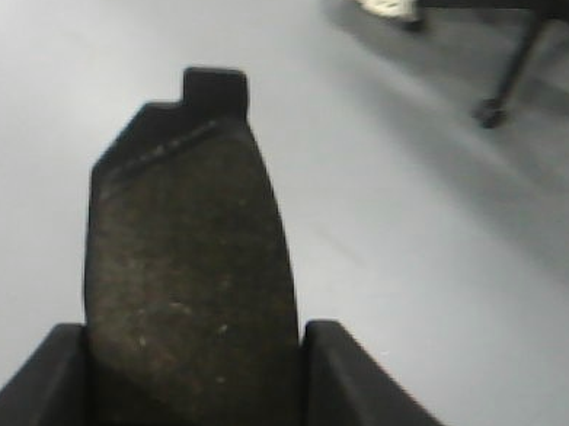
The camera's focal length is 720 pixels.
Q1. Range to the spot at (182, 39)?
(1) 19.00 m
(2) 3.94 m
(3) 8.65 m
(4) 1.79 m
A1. (4)

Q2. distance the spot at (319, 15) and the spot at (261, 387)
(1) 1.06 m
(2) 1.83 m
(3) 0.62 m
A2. (2)

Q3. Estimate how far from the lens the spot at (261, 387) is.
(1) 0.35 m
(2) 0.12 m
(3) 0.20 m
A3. (2)

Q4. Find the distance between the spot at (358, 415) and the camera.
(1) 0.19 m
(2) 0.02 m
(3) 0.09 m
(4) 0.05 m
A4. (3)

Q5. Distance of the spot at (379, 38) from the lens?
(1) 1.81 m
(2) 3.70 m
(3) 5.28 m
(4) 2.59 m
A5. (1)

